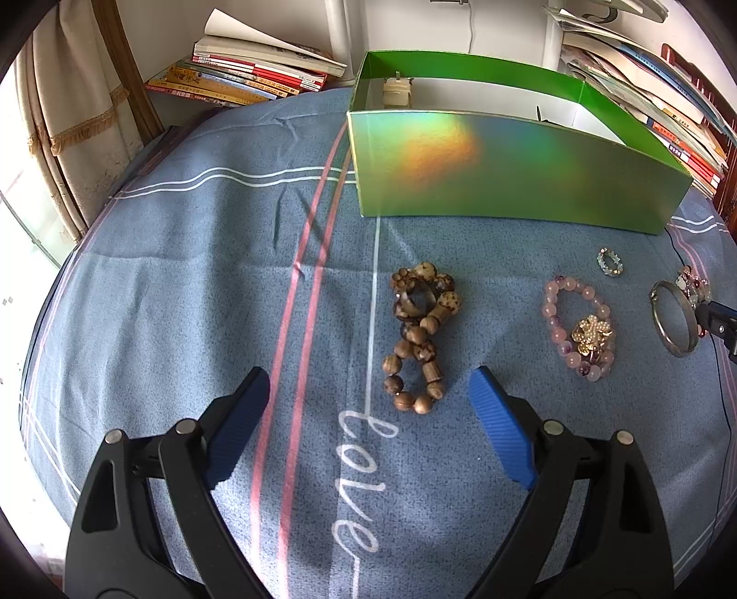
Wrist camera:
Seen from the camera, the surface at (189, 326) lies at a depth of 145 millimeters.
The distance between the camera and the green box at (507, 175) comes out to 138 millimeters.
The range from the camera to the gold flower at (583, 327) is 113 millimeters.
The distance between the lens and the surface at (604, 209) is 144 millimeters.
